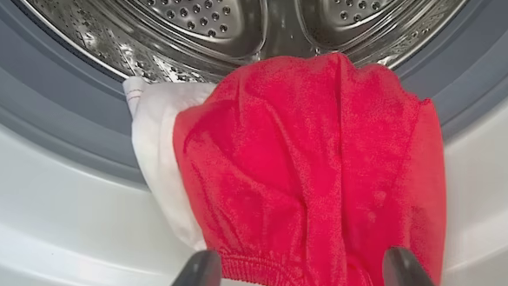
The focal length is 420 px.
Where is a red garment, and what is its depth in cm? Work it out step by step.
Pixel: (310, 143)
Edge pixels: (260, 283), (426, 100)
Span in pixels = sqrt((426 - 260)^2 + (283 - 100)^2) = 247 px
True span: about 11.1 cm
Distance from the camera = focal length * true span / span in pixels = 420 * 11.1 / 247 = 18.9 cm
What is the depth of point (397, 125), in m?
0.19
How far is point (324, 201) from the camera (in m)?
0.18
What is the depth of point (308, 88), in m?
0.20
